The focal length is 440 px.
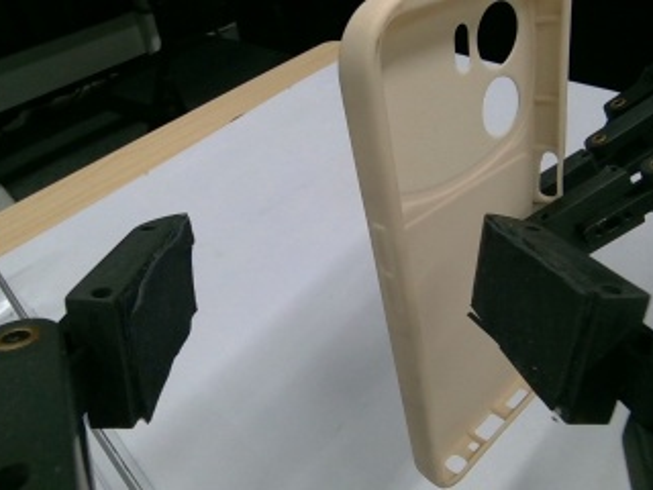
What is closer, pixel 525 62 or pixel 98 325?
pixel 98 325

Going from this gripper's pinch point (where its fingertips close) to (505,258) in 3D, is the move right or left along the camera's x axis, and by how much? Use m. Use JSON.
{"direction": "right", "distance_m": 0.030}

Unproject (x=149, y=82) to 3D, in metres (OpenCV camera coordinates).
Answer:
(-0.414, -0.380, 1.016)

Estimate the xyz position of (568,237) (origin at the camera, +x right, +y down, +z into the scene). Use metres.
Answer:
(0.084, -0.002, 0.157)

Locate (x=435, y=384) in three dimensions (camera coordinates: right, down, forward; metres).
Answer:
(0.037, 0.047, 0.151)

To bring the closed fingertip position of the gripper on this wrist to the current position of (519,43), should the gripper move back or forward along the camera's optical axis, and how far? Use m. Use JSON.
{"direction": "forward", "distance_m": 0.023}

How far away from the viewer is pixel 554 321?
7.6cm

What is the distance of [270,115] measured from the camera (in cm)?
48.3

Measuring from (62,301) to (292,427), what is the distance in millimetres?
197

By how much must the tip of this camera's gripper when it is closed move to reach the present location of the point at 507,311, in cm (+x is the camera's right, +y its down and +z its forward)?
(3.1, 0.6, -2.5)

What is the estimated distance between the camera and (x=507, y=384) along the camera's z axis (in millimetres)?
183

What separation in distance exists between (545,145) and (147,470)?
0.242 meters

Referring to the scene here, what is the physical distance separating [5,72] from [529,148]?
1682 millimetres

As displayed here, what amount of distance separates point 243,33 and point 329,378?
1323 millimetres

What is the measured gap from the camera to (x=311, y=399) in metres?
0.256

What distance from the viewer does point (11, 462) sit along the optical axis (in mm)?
46

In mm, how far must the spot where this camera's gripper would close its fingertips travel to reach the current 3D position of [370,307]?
192

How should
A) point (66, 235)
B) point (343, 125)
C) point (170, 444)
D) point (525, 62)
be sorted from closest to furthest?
point (525, 62)
point (170, 444)
point (66, 235)
point (343, 125)

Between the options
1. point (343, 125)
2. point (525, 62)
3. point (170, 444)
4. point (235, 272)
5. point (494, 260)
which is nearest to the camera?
point (494, 260)

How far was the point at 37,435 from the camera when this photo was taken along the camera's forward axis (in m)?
0.049

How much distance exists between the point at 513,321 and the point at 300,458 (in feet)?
0.601

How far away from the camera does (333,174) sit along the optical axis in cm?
40.5

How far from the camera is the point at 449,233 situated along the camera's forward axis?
13.9 cm

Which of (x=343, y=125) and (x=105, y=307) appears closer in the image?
(x=105, y=307)

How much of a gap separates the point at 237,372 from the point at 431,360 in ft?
0.516

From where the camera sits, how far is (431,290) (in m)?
0.139
